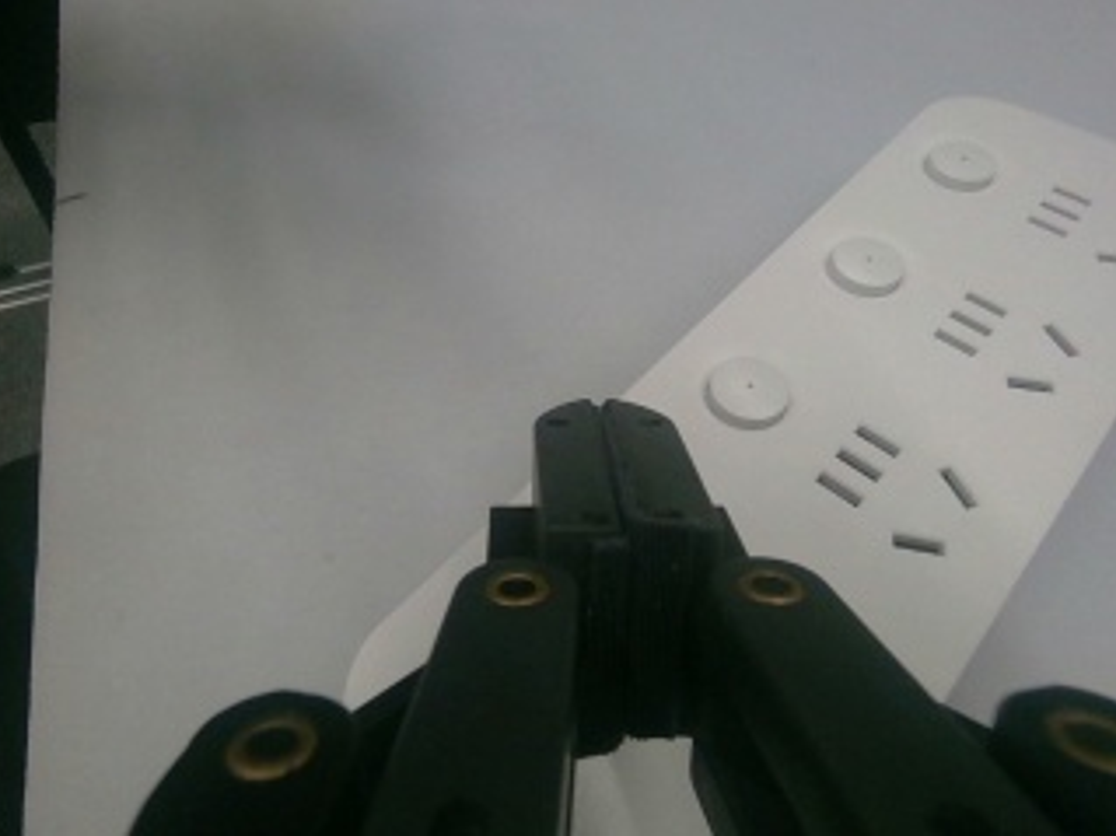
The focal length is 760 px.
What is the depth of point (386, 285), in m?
0.204
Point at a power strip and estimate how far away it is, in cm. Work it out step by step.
Pixel: (897, 390)
Edge pixels: (802, 227), (1090, 455)
Size in the image = √((1090 − 802)² + (455 − 227)²) = 367 px
Real size ≈ 6.9 cm
Distance from the camera = focal length × real size / size in the image = 760 × 6.9 / 367 = 14.3 cm
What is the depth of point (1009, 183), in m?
0.169
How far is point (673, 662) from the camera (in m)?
0.074
